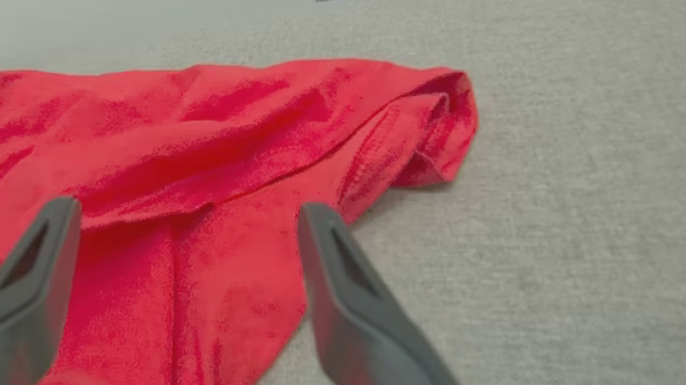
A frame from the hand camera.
Question: Please report the distance between the lens and the garment located at (105, 157). In inches, please. A rough figure will do. Tell me briefly.
Answer: Roughly 8 inches from the viewpoint.

Question: camera to the surface at (176, 171) distance pls
In inches, please. A rough figure will do. Tell me briefly.
Answer: Looks like 8 inches.

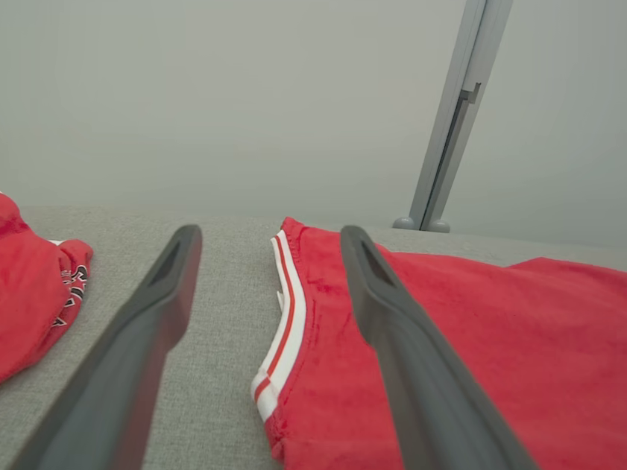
Question: Please report the distance between the lens and the surface at (435, 40). In inches, please. A rough figure will do. Tell me briefly.
Answer: Roughly 23 inches from the viewpoint.

Question: camera to the red cloth located at (552, 372) distance pls
In inches, please. A rough figure will do. Tell me briefly.
Answer: Looks like 10 inches.

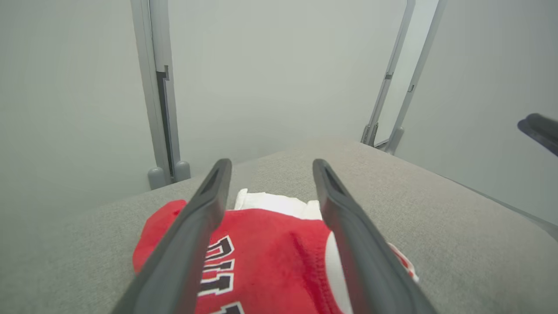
Question: Please report the distance between the lens and the surface at (66, 137). In inches, please. A rough figure will do. Tell me briefly.
Answer: Roughly 17 inches from the viewpoint.

Question: camera to the surface at (63, 192) distance pls
In inches, please. A rough figure will do. Tell me briefly.
Answer: Looks like 18 inches.

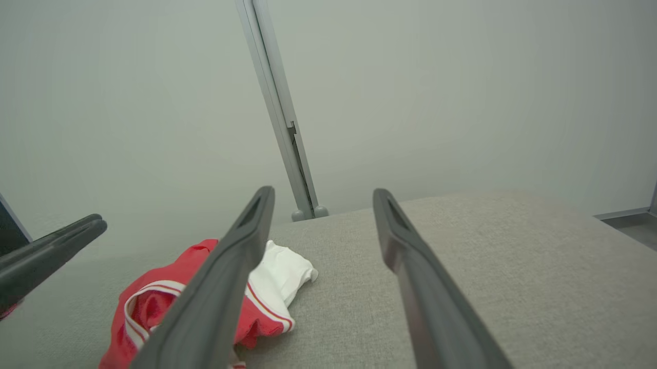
Question: Please report the distance between the lens and the surface at (478, 298). In inches, please. A rough figure will do. Tell me briefly.
Answer: Roughly 9 inches from the viewpoint.

Question: camera to the garment located at (279, 271) distance pls
In inches, please. A rough figure will do. Tell me briefly.
Answer: Looks like 12 inches.

